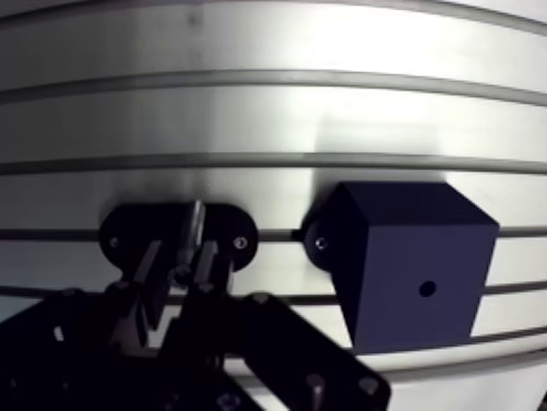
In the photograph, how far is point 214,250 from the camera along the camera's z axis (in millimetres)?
167

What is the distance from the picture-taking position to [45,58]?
22.4cm

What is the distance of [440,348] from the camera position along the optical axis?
31.4cm

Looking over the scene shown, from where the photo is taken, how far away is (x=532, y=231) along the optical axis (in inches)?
11.23

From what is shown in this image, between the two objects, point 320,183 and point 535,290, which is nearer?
point 320,183

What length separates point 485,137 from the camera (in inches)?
9.94

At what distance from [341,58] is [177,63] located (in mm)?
96

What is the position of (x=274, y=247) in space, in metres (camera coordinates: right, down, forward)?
(0.001, 0.028, 0.274)

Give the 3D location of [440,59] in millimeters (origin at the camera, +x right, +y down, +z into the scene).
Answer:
(104, -91, 235)

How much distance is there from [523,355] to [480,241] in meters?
0.214

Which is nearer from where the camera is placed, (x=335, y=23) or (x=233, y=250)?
(x=335, y=23)

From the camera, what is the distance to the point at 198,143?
248mm

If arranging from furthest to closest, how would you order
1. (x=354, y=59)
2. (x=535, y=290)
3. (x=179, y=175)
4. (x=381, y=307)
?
(x=535, y=290) > (x=179, y=175) > (x=354, y=59) > (x=381, y=307)

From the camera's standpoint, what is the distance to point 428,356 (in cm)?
31.6

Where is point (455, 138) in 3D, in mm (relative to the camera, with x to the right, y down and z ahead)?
(119, -44, 252)

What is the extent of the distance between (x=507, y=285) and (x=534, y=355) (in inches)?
3.73

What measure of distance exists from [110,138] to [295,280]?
154 millimetres

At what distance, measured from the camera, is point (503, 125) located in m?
0.250

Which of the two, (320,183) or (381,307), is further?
(320,183)

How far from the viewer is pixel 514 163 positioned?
0.266 metres

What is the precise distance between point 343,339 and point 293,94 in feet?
0.599

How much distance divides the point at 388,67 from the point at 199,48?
0.112 meters

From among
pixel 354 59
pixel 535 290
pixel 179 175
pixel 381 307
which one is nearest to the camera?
pixel 381 307
